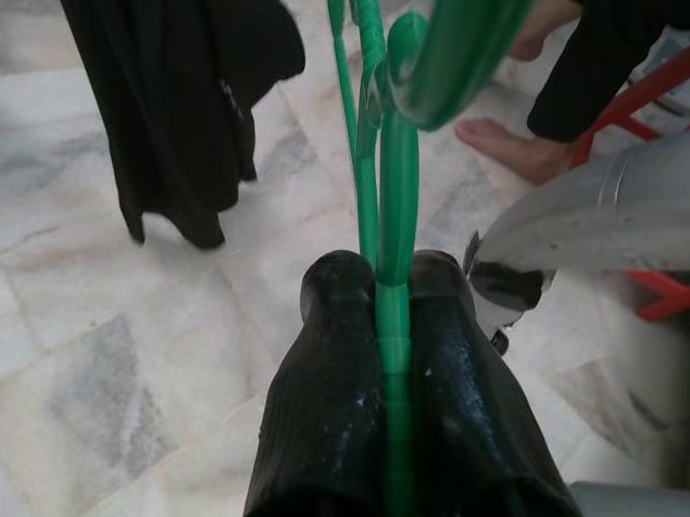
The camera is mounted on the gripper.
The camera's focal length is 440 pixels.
Question: I need to know if the point at (656,215) is closer than 5 in to the camera. (yes/no)
Answer: no

Question: I need to know if the point at (491,166) is closer than 90 in to the camera. (yes/no)
Answer: yes

Question: I need to know if the point at (523,255) is closer than 7 in to the camera. (yes/no)
Answer: no

Question: I need to know if the point at (168,279) is closer than 47 in to the camera. (yes/no)
Answer: yes

Question: I need to know if the point at (571,131) is closer than 10 in to the camera. (yes/no)
Answer: no

Question: I need to know if the point at (625,252) is closer than 7.9 in to the camera. (yes/no)
Answer: no

